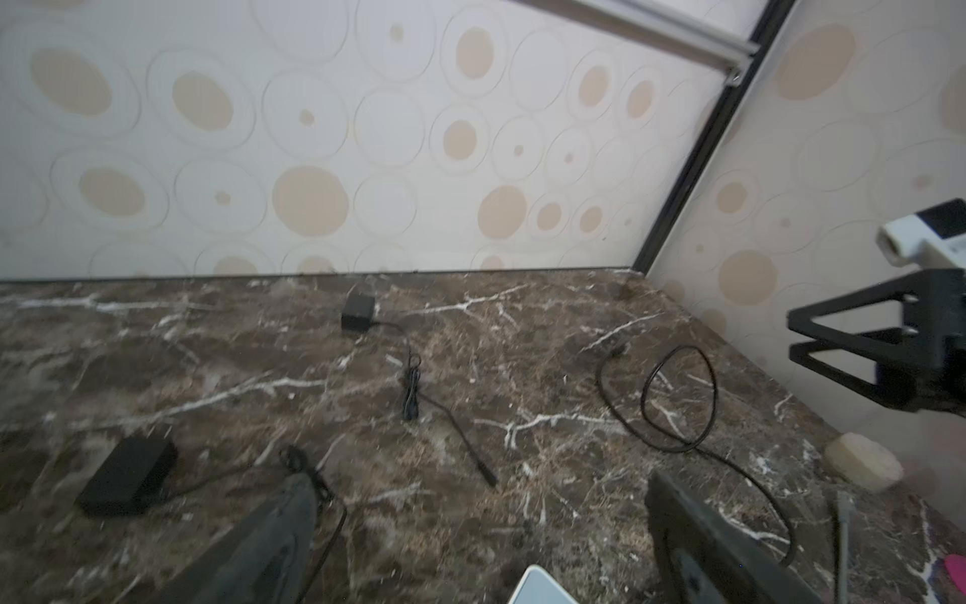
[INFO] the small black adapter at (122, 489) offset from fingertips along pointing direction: 106 millimetres.
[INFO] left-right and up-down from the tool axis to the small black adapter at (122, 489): Left 259 millimetres and down 139 millimetres.
